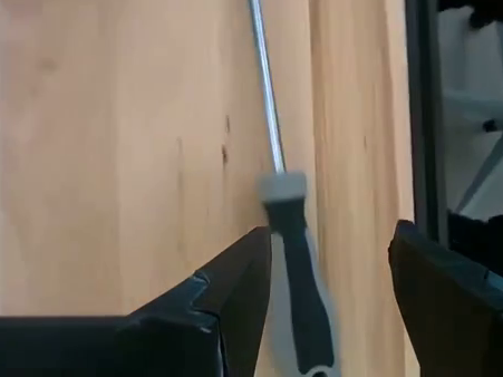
The black-and-grey-handled screwdriver at pixel column 291, row 232, relative to the gripper: left side or right side? Tell me briefly.

Left, no doubt.

Along the direction of approach, how far does the black-and-grey-handled screwdriver at pixel column 291, row 232 lie ahead of the tips? Tell me briefly.

About 0.050 meters along the axis.

